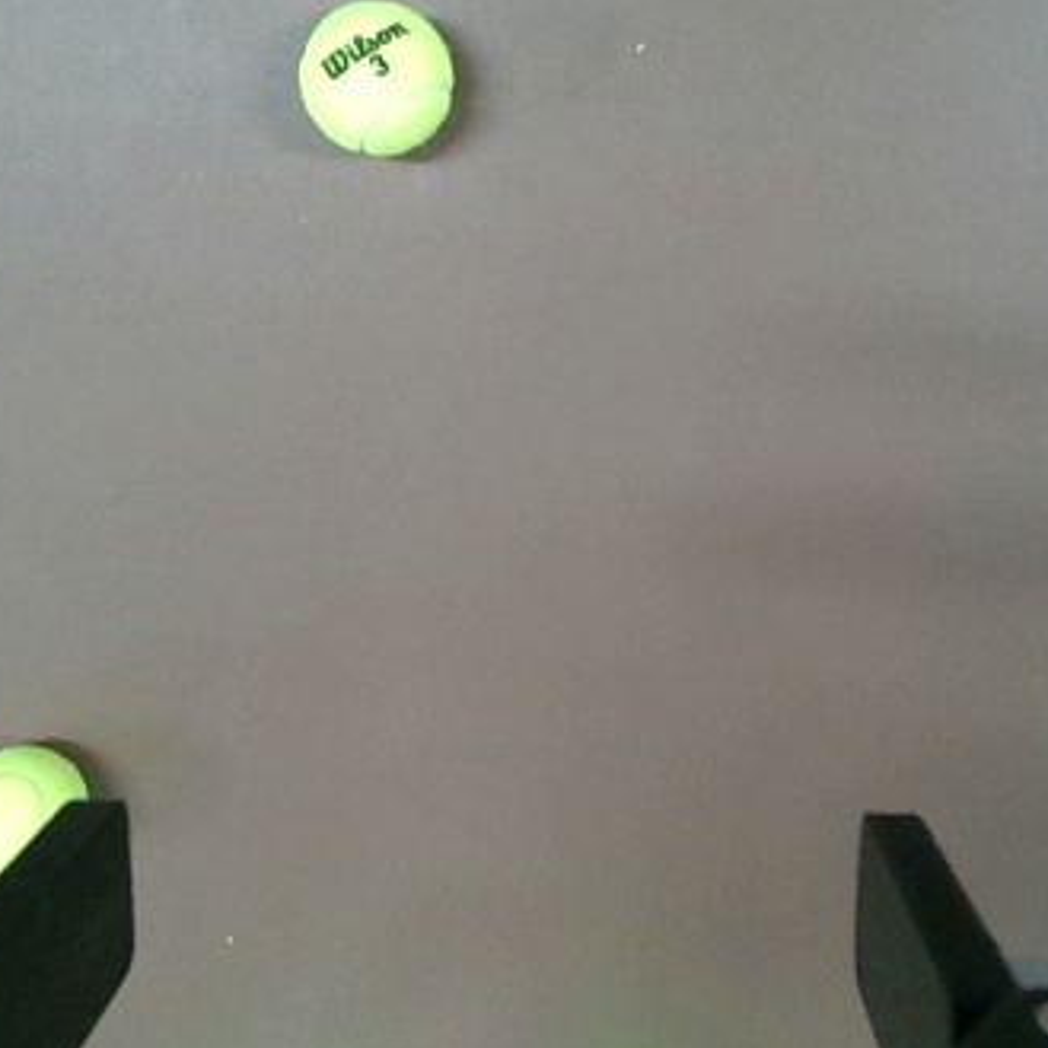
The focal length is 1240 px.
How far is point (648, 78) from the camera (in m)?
0.59
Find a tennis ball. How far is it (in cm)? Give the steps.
Pixel: (377, 74)
Edge pixels: (377, 1), (377, 154)
Size in pixels = 154 - 1 = 153 px
Actual size ≈ 6.6 cm
Distance = focal length × actual size / size in pixels = 1240 × 6.6 / 153 = 53.5 cm
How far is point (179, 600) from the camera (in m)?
0.65
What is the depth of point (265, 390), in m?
0.63
